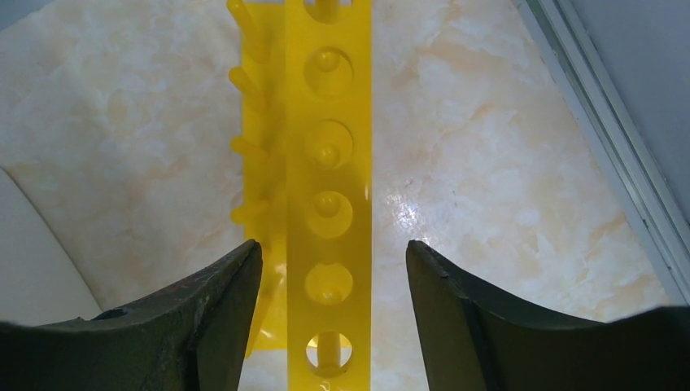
**Distance the end effector must still advance to draw level with the long yellow holed rack seen at (x=303, y=76) in inches?**
2.3 in

**Is the gripper pointing at the long yellow holed rack seen at (x=303, y=76) tightly enough, meaning within 1 in?**
no

